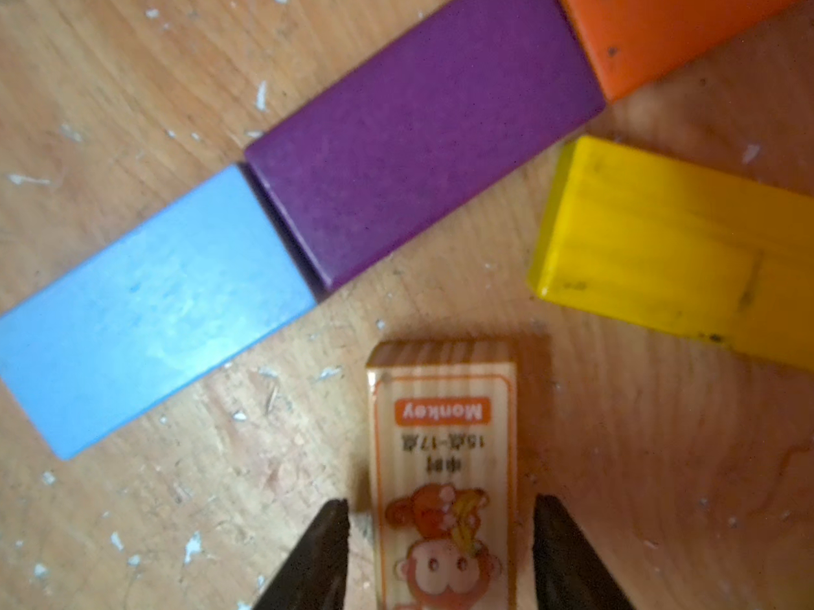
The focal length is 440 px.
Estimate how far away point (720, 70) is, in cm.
8.8
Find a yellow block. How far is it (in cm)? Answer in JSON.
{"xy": [678, 248], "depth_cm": 8.2}
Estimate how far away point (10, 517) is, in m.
0.10
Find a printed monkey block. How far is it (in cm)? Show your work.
Location: (441, 386)
Endpoints: (372, 497), (516, 492)
Size in the image = √((516 - 372)² + (497 - 492)²) = 144 px
True size ≈ 2.8 cm
Distance from the camera = focal length · true size / size in the image = 440 · 2.8 / 144 = 8.6 cm
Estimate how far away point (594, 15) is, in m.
0.07
